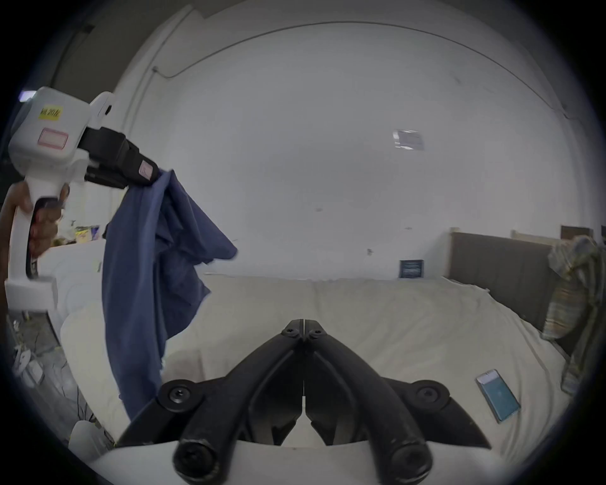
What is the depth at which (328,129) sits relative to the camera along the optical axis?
1.10 meters

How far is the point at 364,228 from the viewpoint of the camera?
3.678 ft

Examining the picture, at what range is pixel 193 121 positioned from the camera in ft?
4.37

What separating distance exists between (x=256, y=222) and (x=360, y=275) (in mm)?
816

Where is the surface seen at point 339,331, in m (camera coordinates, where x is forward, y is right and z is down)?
(0.541, 0.121, 0.292)

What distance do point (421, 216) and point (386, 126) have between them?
683mm

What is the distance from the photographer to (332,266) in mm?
1181

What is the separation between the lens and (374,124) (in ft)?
3.37

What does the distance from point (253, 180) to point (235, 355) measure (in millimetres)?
1152

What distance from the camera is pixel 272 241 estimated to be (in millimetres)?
1256

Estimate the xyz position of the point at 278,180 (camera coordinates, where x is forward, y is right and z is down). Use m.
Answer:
(1.212, -0.172, -0.437)

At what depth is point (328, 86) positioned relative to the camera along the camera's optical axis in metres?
1.05

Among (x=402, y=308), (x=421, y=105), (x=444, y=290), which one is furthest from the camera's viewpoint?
(x=421, y=105)

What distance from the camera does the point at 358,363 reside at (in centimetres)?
6.3

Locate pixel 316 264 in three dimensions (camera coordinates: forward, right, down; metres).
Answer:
(1.202, 0.091, 0.144)

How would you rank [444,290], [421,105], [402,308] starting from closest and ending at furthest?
[402,308] < [444,290] < [421,105]

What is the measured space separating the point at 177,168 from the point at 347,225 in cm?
169.0

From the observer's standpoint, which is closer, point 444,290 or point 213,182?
point 444,290

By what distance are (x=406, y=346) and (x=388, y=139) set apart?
122.6 centimetres

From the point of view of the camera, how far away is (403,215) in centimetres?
105.9

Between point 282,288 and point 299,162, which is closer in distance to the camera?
point 282,288

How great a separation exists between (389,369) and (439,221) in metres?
1.09

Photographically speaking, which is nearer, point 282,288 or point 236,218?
point 282,288
